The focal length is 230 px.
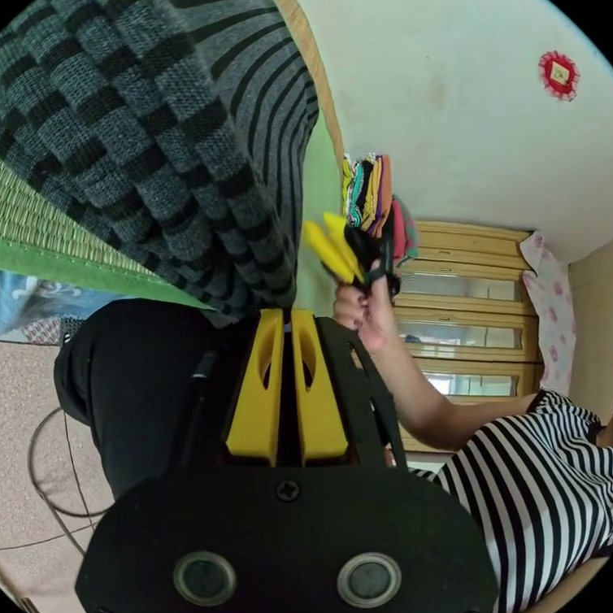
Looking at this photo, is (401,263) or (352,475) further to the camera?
(401,263)

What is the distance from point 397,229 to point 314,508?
1.499 m

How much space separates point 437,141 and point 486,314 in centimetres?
123.9

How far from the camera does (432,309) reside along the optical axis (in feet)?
5.164

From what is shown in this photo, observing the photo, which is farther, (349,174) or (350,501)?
(349,174)

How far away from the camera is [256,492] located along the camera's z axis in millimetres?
43

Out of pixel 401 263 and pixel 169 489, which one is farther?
pixel 401 263

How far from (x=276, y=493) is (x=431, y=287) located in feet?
6.129

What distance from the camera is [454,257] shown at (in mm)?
1536

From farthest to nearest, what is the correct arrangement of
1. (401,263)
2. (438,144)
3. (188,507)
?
(401,263), (438,144), (188,507)

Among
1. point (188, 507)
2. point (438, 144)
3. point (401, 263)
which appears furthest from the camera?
point (401, 263)

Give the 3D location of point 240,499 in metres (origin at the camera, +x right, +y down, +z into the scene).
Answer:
(-0.015, 0.046, 0.041)

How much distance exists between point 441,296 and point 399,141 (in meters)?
1.096

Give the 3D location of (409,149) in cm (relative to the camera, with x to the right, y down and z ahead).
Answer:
(59.0, -88.2, 105.3)

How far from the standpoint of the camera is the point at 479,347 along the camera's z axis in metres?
1.419

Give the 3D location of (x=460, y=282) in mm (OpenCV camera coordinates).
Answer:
(1208, -201, 1566)

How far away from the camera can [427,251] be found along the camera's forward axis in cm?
158.0

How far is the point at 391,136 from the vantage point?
98.0 centimetres

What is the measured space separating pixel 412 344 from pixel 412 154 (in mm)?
1274

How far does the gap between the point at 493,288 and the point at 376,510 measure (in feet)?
6.765

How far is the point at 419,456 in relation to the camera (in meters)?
1.393

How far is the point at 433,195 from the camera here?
1396 mm

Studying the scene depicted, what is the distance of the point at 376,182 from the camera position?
38.07 inches
